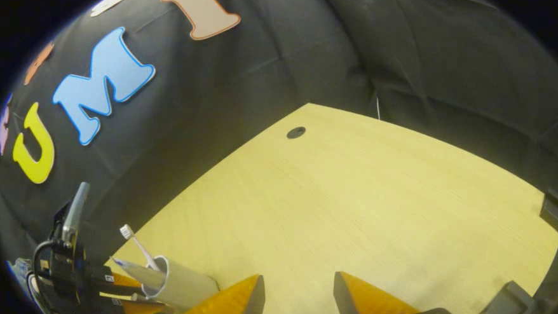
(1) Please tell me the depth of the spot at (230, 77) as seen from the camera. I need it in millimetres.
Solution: The photo places the spot at (230, 77) at a depth of 580 millimeters.
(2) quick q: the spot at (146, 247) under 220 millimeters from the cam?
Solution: no
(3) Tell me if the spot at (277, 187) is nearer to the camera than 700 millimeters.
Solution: yes
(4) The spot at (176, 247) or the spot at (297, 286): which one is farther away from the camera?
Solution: Comparing the spot at (297, 286) and the spot at (176, 247), the more distant object is the spot at (176, 247).
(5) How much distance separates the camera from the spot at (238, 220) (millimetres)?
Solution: Measured from the camera, the spot at (238, 220) is 374 millimeters away.
